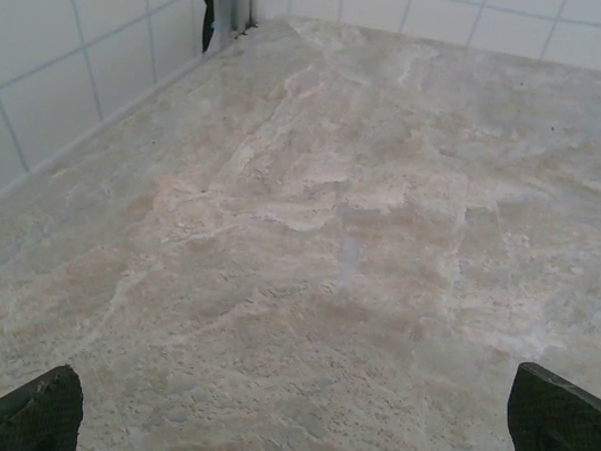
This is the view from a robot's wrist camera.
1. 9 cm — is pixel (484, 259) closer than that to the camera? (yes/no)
No
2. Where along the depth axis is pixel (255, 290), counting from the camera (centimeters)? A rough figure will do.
20 cm
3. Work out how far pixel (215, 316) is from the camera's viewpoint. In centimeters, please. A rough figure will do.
18 cm
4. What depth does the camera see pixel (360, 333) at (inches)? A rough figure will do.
7 in
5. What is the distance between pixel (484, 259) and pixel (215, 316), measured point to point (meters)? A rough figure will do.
0.13 m
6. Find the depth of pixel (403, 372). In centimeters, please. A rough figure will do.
17 cm
